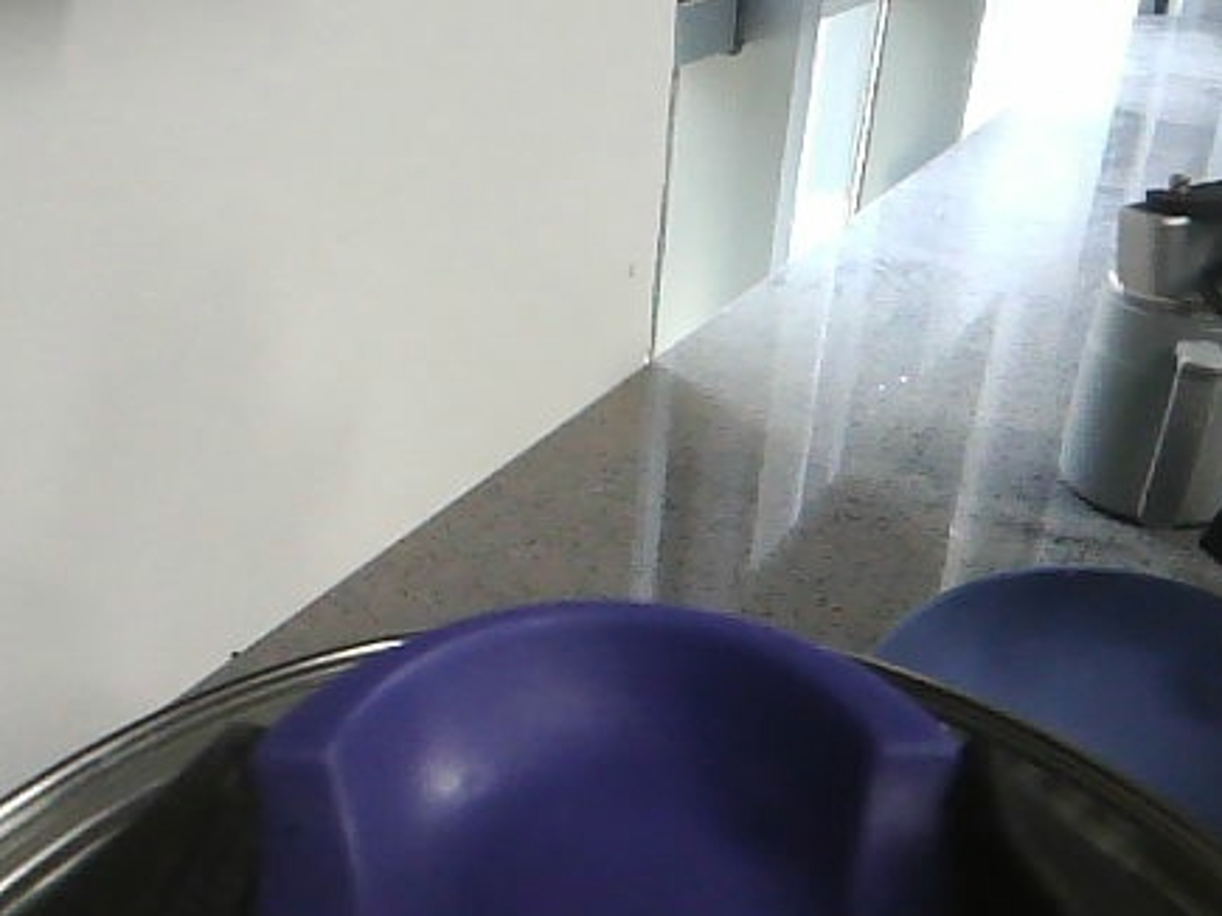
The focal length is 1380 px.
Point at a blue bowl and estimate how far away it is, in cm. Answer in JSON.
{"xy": [602, 875], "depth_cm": 10.6}
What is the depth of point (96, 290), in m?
0.407
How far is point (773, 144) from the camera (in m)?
1.619
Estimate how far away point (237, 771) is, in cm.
10.1
